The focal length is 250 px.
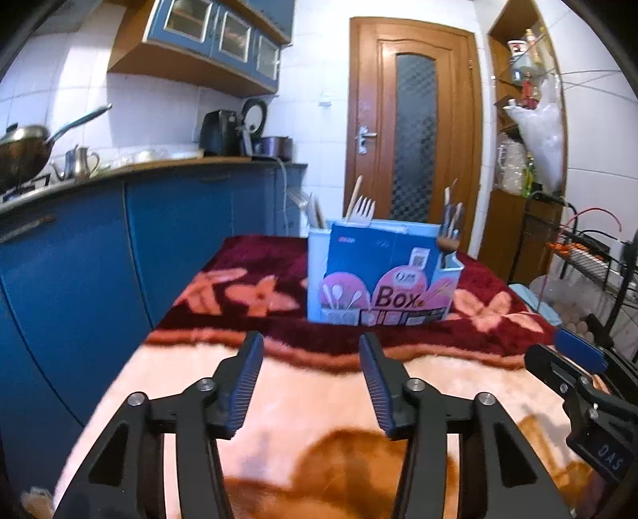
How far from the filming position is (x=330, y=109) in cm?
132.8

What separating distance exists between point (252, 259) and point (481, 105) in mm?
1640

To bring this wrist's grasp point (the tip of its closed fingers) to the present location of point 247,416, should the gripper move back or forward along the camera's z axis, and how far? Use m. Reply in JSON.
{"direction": "forward", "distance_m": 0.030}

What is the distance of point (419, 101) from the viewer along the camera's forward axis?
1.130 m

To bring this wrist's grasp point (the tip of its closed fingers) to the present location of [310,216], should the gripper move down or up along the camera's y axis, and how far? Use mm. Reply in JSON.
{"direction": "up", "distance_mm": 96}

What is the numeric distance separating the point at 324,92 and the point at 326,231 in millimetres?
1538

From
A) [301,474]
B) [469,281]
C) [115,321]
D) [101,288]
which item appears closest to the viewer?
[301,474]

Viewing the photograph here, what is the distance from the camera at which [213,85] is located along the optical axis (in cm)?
105.6

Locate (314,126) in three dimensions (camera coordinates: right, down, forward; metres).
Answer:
(0.003, -0.951, 1.405)

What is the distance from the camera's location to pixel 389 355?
0.226 meters

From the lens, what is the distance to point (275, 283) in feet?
1.179

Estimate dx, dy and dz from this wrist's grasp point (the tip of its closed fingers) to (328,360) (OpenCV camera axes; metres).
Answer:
(0.014, 0.048, 0.091)

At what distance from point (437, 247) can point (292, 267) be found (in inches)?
9.76

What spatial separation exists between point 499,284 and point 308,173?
55.24 inches

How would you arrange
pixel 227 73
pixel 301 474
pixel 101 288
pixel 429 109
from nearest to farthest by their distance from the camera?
pixel 301 474, pixel 101 288, pixel 227 73, pixel 429 109

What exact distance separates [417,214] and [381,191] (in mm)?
274

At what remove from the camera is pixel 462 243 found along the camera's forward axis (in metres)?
1.382

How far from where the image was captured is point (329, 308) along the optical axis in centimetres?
27.3

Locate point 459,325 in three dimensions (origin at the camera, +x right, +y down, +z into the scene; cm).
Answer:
(18.5, 6.7, 26.9)

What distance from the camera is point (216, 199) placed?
2.678 feet

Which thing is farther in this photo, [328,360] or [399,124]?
[399,124]

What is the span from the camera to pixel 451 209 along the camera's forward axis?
0.697 ft

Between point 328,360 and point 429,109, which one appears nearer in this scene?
point 328,360

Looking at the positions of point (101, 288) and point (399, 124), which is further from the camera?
point (399, 124)

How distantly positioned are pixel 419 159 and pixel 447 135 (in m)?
0.254

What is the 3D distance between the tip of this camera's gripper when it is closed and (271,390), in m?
0.092

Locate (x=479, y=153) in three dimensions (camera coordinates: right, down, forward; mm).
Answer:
(1020, -736, 1134)
